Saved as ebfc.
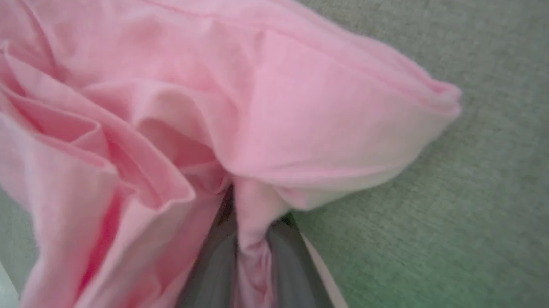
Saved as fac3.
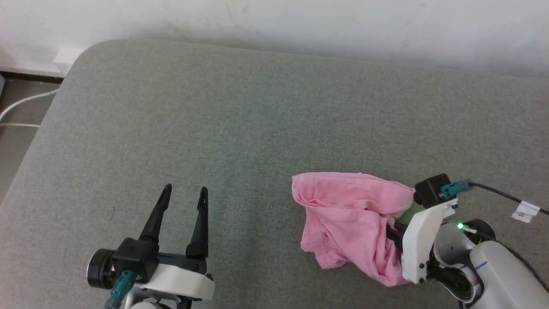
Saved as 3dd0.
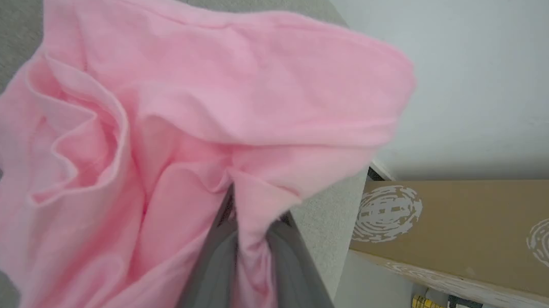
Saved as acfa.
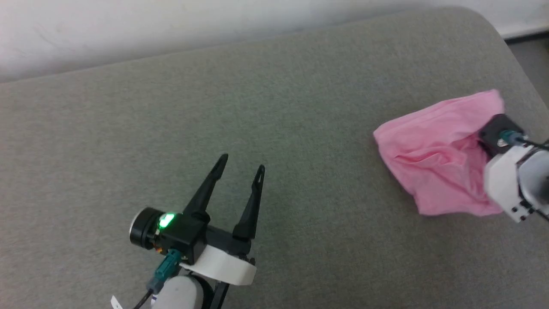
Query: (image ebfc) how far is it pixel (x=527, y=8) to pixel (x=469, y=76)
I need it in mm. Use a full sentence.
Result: The distance from pixel (x=527, y=8) to pixel (x=469, y=76) is 31 millimeters.
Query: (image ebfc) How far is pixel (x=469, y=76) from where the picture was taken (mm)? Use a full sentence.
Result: The distance between the lens and pixel (x=469, y=76) is 84 millimeters.
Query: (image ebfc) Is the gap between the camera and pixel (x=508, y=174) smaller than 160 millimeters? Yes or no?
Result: Yes
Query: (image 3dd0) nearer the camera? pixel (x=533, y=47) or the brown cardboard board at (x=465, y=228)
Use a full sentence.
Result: In the comparison between pixel (x=533, y=47) and the brown cardboard board at (x=465, y=228), the closer to the camera is pixel (x=533, y=47).
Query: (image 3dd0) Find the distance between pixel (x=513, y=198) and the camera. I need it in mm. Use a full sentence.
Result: Pixel (x=513, y=198) sits 571 millimeters from the camera.
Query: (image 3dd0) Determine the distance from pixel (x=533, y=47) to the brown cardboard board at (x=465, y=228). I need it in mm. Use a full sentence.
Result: The real-world distance between pixel (x=533, y=47) and the brown cardboard board at (x=465, y=228) is approximately 414 millimeters.
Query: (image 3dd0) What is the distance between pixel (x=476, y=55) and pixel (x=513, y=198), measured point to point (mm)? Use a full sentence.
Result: The distance from pixel (x=476, y=55) to pixel (x=513, y=198) is 339 millimeters.
